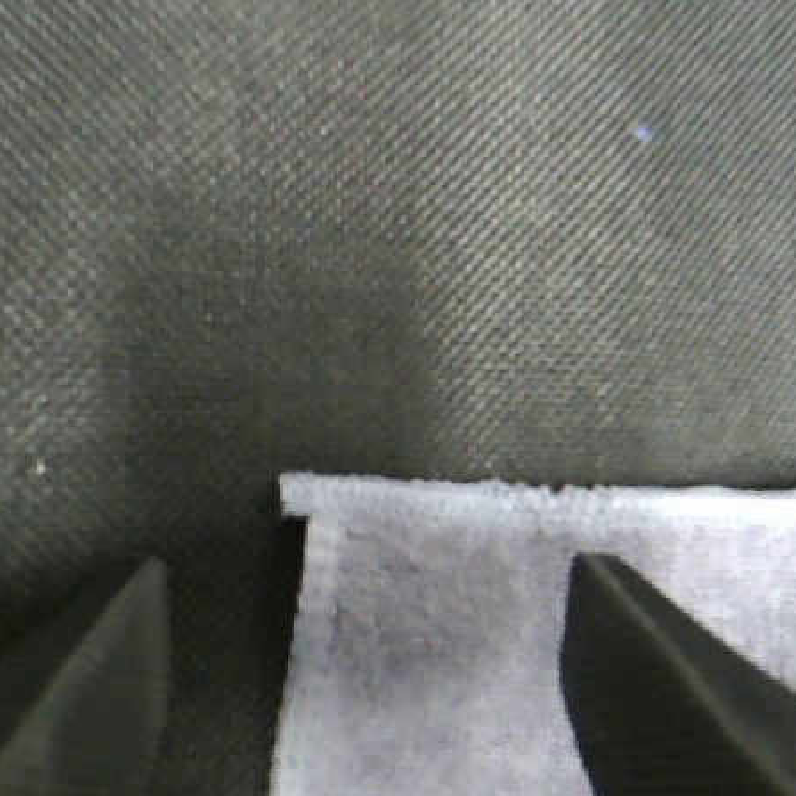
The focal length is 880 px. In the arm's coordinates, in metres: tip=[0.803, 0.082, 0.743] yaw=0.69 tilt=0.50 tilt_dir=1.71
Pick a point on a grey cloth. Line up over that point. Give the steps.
Grey cloth: pixel (428, 734)
Spot straight below the gripper: (341, 605)
Gap right in the image ≈ 0.014 m
Gap up in the image ≈ -0.019 m
Image right, in the arm's axes = (cos(yaw), sin(yaw)) = (cos(0.69), sin(0.69)) = (0.771, 0.637)
Image up, in the arm's axes = (-sin(yaw), cos(yaw)) = (-0.637, 0.771)
Move = gap right × image right + gap up × image up = 0.014 × (0.771, 0.637) + (-0.019) × (-0.637, 0.771) = (0.023, -0.006) m
New position = tip + move = (0.803, 0.082) + (0.023, -0.006) = (0.826, 0.076) m
Distance to move = √(0.023² + (-0.006)²) = 0.024 m
Already lined up (within 0.02 m)? 0.024 ≥ 0.02, so no
